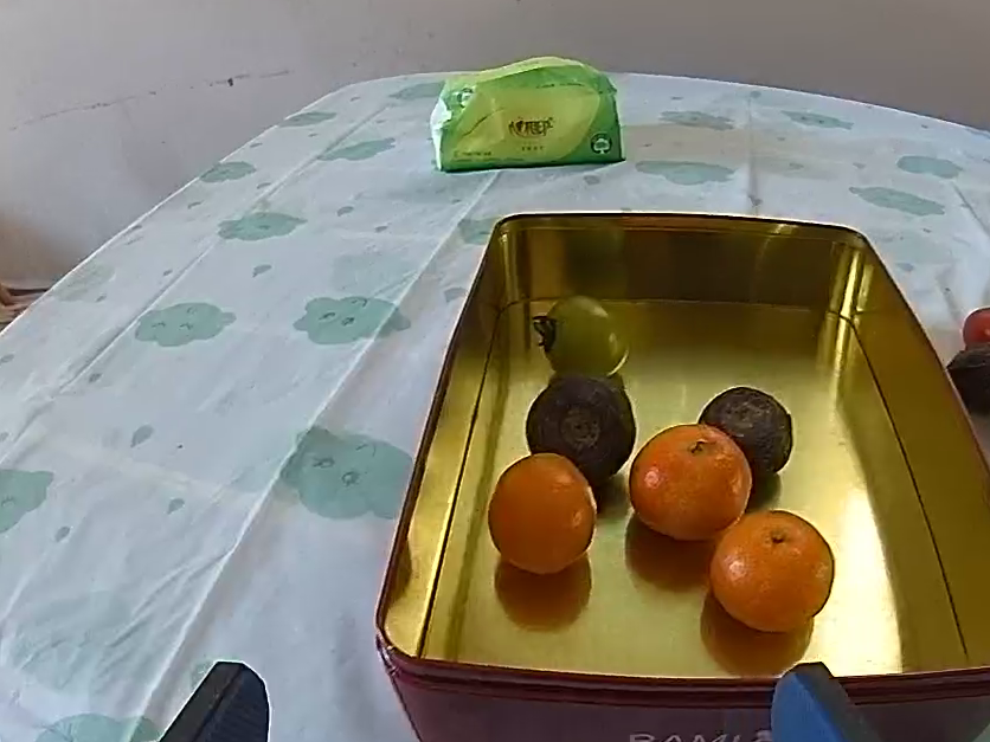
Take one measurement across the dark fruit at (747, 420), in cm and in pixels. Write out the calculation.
Real size ≈ 3.5 cm
Endpoints: (721, 393), (786, 460)
Size in pixels = √((786 − 721)² + (460 − 393)²) = 93 px
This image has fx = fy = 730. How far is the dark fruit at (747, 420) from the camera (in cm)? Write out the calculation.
Distance = focal length × real size / size in pixels = 730 × 3.5 / 93 = 27.5 cm
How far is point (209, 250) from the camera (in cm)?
45.0
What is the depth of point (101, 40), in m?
1.028
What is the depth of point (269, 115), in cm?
107.0
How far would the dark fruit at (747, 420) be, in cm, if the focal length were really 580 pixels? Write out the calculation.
Distance = focal length × real size / size in pixels = 580 × 3.5 / 93 = 21.8 cm
